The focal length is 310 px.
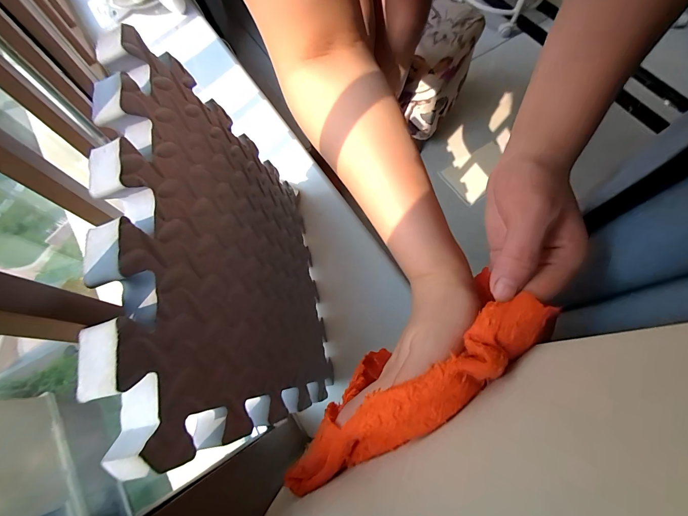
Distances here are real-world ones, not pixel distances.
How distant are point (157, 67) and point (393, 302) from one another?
0.376m

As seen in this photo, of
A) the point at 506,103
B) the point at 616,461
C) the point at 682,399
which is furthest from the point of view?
the point at 506,103

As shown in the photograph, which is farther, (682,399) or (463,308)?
(682,399)

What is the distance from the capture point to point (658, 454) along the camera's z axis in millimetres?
394

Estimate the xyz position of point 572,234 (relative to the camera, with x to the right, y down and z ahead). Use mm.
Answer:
(135, -13, 184)

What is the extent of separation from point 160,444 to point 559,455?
0.614 meters

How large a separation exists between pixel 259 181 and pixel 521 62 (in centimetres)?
130.4

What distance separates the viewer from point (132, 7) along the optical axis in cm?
67.6

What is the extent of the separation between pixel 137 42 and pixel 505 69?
1.353 meters

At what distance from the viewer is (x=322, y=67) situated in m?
0.238

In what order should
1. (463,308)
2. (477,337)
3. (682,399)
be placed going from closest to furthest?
1. (477,337)
2. (463,308)
3. (682,399)

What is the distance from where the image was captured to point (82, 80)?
0.448 metres

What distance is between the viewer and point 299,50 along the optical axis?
23.0cm

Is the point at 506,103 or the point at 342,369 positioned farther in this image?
the point at 506,103

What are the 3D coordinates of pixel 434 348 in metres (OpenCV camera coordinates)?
(0.052, 0.052, 0.179)

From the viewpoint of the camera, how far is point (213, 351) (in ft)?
0.661

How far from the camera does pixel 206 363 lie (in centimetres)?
19.3

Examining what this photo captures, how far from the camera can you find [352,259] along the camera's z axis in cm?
48.1

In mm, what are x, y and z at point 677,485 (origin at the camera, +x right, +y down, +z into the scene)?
(390, 267, 364)

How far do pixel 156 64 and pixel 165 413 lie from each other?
0.250 meters

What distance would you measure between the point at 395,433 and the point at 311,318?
0.251 meters

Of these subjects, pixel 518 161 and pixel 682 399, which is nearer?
pixel 518 161

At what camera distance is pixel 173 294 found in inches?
7.26
